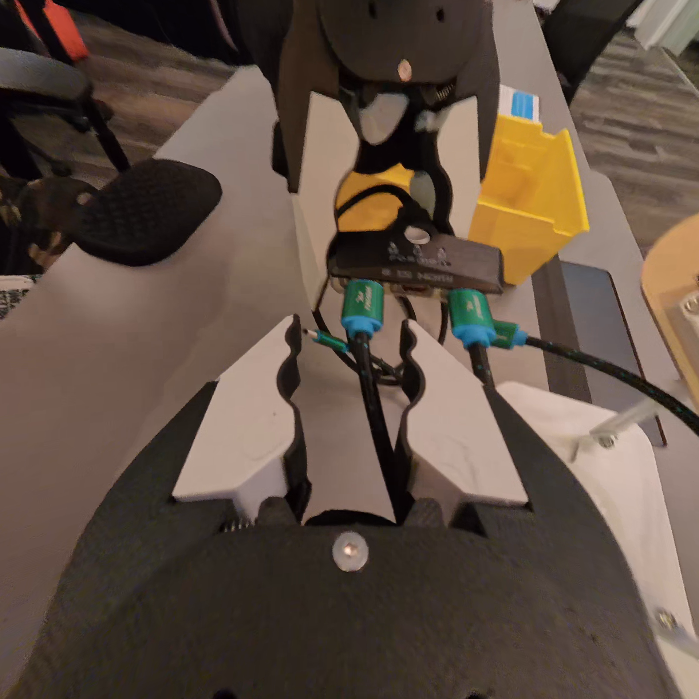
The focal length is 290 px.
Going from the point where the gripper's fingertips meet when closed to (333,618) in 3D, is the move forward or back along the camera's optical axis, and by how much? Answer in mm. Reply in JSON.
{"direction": "back", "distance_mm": 110}

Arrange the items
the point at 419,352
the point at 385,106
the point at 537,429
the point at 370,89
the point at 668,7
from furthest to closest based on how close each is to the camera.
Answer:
1. the point at 668,7
2. the point at 537,429
3. the point at 385,106
4. the point at 370,89
5. the point at 419,352

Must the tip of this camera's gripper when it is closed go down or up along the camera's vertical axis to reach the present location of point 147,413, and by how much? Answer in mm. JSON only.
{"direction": "down", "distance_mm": 73}

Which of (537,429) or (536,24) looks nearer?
(537,429)

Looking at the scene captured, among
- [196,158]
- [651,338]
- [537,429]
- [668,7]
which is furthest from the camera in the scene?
[668,7]

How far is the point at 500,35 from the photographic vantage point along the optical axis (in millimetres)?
902

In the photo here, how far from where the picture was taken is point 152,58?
202.0cm

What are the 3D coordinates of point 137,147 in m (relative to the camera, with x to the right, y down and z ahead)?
(-1.129, -1.073, 1.559)

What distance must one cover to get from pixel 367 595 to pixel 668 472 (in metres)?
0.412

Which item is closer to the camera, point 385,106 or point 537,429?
point 385,106

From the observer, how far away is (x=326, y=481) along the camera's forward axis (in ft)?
0.845

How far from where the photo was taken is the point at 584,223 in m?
0.303

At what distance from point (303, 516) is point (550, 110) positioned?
0.987 m

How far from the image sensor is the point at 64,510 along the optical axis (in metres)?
0.228

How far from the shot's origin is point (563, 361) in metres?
0.344

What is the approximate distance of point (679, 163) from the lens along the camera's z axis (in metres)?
2.058

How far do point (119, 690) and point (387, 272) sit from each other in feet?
0.482

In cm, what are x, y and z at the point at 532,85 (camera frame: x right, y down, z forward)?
(47.1, -68.1, 75.6)

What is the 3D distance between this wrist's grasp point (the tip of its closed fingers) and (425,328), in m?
0.215

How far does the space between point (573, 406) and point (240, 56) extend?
1.405ft

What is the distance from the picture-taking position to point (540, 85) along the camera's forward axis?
0.761m

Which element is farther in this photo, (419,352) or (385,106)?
(385,106)

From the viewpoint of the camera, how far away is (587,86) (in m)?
2.532

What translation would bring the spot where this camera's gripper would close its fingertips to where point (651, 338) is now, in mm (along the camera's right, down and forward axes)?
(384, 1, 221)

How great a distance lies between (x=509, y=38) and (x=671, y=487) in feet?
4.157

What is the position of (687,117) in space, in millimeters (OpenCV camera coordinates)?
(2800, -1924, 2431)

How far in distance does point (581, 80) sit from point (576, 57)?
7.2cm
